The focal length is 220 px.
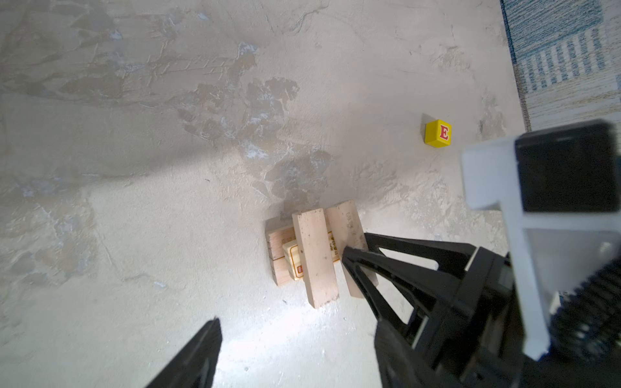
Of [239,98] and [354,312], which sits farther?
[354,312]

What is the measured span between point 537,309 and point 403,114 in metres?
0.263

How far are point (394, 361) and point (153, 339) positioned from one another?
20.1 centimetres

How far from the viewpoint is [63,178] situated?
16.9cm

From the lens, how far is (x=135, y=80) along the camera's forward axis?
19.0cm

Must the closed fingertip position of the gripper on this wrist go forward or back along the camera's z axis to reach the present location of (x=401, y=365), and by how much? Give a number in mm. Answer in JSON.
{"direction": "back", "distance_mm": 19}

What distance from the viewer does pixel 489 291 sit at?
119 millimetres

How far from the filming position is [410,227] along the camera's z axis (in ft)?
0.990

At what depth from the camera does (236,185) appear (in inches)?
8.56

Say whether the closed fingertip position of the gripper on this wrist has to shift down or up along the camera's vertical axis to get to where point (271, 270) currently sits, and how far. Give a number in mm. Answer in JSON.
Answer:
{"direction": "down", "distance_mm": 31}

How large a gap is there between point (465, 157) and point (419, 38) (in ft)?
1.029

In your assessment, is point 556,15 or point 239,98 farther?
point 556,15

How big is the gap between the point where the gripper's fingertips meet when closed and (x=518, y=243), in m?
0.102

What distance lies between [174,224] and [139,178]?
47 millimetres

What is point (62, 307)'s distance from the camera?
0.165m

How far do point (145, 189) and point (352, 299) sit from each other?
0.244m

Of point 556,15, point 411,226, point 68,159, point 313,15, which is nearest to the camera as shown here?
point 68,159

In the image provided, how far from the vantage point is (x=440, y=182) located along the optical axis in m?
0.331

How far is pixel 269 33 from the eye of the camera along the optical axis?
239mm

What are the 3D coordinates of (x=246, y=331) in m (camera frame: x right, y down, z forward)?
(-0.051, 0.133, 0.214)

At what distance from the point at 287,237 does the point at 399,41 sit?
304 millimetres

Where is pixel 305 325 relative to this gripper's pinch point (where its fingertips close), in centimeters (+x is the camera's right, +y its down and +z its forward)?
(0.9, 9.1, 14.4)

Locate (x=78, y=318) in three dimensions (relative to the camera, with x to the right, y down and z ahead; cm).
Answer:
(-17.0, 9.6, 16.8)

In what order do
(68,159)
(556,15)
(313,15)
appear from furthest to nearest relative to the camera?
(556,15)
(313,15)
(68,159)

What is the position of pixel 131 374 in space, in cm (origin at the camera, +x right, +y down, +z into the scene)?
(-13.7, 14.5, 17.9)

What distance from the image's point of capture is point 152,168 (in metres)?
0.191

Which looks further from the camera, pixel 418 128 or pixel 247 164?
pixel 418 128
